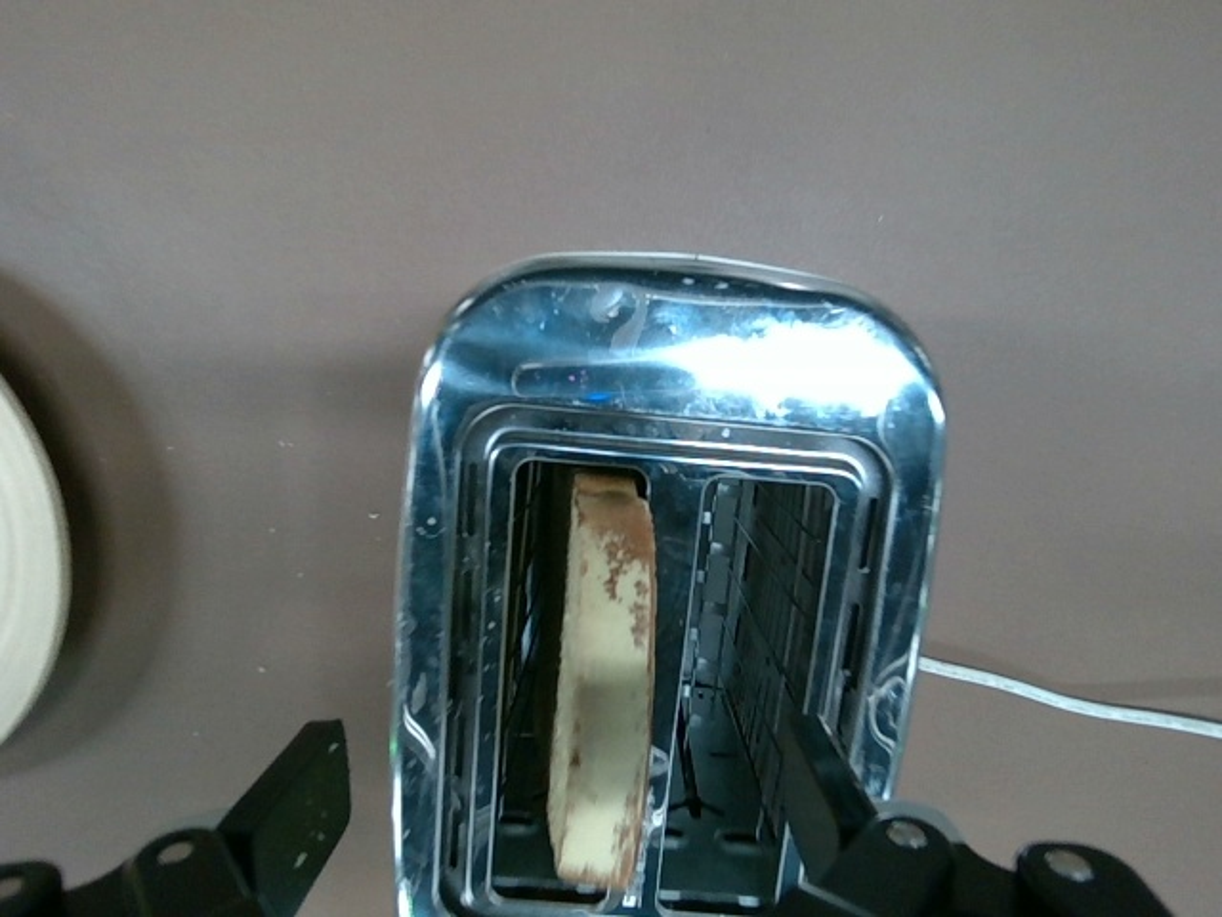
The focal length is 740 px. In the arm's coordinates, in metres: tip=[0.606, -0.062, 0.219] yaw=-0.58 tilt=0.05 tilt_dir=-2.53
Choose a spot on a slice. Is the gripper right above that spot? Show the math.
Slice: pixel (604, 686)
Going straight down, the gripper lands at: (568, 716)
Error right in the image ≈ 0.008 m
Error up in the image ≈ 0.008 m
Image right, in the arm's axes = (cos(yaw), sin(yaw)) = (cos(-0.58), sin(-0.58)) = (0.836, -0.548)
Image up, in the arm's axes = (-sin(yaw), cos(yaw)) = (0.548, 0.836)
Move = error right · image right + error up · image up = 0.008 · (0.836, -0.548) + 0.008 · (0.548, 0.836) = (0.011, 0.002) m
Goal = tip + move = (0.606, -0.062) + (0.011, 0.002) = (0.617, -0.060) m
Distance to move = √(0.011² + 0.002²) = 0.011 m
Lined up (within 0.02 m)? 0.011 < 0.02, so yes
